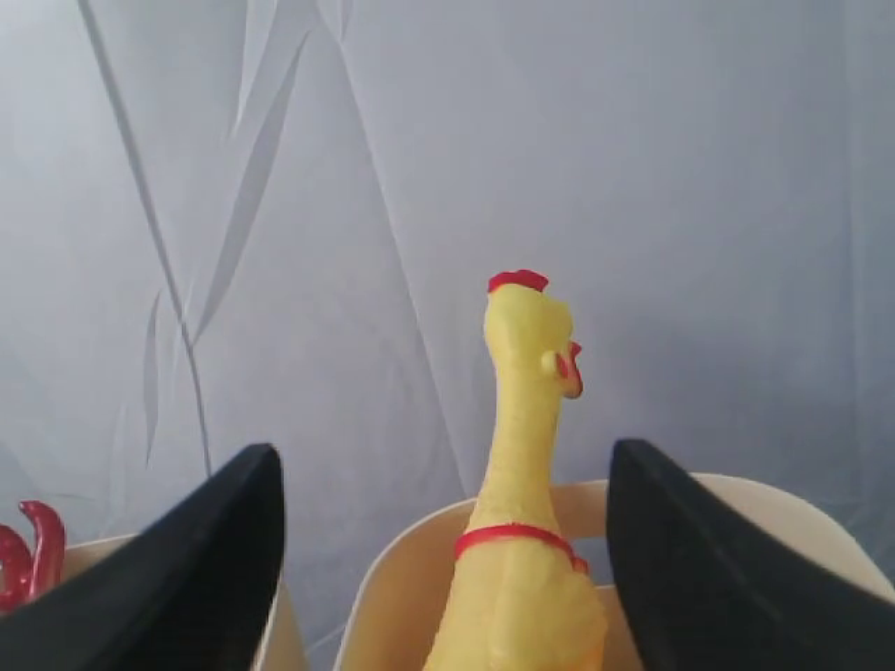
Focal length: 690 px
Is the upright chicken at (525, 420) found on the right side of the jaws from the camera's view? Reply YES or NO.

YES

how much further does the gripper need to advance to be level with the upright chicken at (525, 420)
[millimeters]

156

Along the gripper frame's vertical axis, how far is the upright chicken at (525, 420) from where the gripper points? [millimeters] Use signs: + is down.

76

